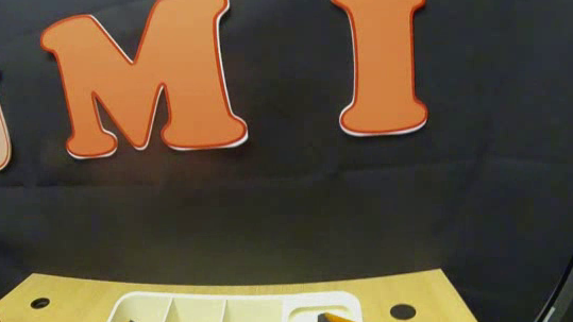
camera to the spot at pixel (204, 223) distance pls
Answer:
67.6 cm
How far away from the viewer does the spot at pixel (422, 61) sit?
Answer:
54.6 cm
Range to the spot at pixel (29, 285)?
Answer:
69.3 cm
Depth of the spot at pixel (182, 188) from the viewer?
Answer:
64.1 cm
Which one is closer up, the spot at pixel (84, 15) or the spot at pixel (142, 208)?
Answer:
the spot at pixel (84, 15)
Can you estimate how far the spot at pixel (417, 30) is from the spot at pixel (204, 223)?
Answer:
59.1 cm
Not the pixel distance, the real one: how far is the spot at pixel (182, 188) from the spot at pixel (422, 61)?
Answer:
52.8 cm
